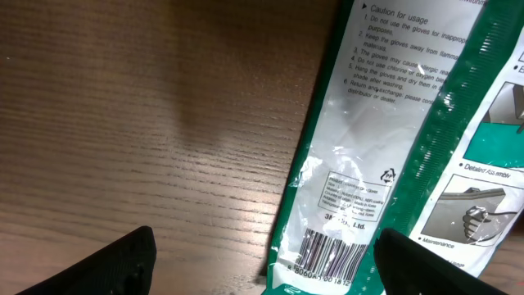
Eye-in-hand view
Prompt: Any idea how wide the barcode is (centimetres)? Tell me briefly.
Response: The barcode: about 3.4 cm.

